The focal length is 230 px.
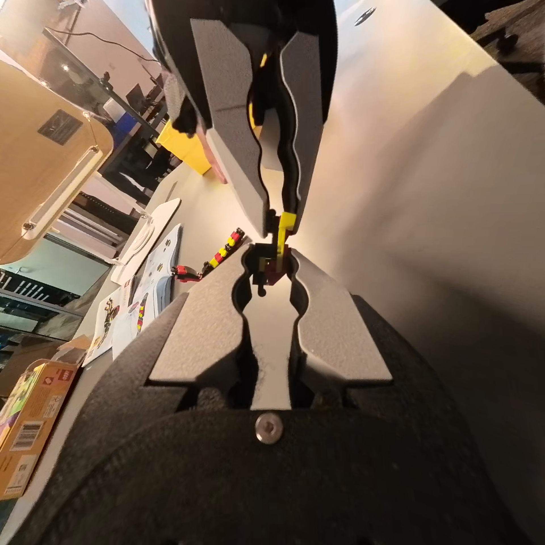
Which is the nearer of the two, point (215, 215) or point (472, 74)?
point (472, 74)

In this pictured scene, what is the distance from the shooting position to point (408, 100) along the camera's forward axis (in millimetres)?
213

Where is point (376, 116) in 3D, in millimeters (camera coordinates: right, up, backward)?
(105, 158, -232)

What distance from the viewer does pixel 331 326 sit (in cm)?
8.1

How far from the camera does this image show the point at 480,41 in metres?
1.05

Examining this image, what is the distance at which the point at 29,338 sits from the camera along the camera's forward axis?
203.9 centimetres

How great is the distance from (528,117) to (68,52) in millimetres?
1108

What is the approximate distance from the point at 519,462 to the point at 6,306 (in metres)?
7.18

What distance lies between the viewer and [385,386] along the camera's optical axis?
0.06m

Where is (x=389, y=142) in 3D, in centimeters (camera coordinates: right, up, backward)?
(10.4, 11.5, -20.2)

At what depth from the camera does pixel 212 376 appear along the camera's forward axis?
0.214 ft

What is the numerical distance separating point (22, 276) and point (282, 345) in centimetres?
522.7

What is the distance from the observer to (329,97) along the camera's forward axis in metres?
0.13

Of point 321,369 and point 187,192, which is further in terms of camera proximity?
point 187,192

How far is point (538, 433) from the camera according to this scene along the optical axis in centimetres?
8.3

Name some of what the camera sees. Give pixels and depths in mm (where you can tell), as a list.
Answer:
- instruction booklet (159, 265): 384 mm
- small lego sub-assembly (270, 259): 128 mm
- striped lego strip (225, 250)
- pale desk (413, 206): 158 mm

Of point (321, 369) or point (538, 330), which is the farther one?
point (538, 330)

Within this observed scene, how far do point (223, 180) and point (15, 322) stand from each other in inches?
288.25
